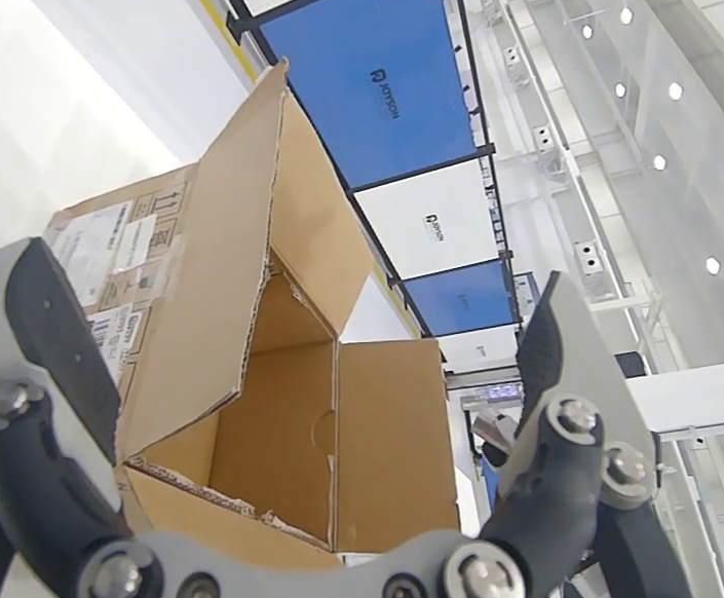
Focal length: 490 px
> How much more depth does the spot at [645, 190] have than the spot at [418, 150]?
10.9 feet
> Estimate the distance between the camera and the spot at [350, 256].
2.0 feet
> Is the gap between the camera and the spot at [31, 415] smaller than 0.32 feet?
Yep
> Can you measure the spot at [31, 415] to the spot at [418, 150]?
10.9 feet
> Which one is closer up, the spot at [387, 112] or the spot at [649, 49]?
The spot at [387, 112]
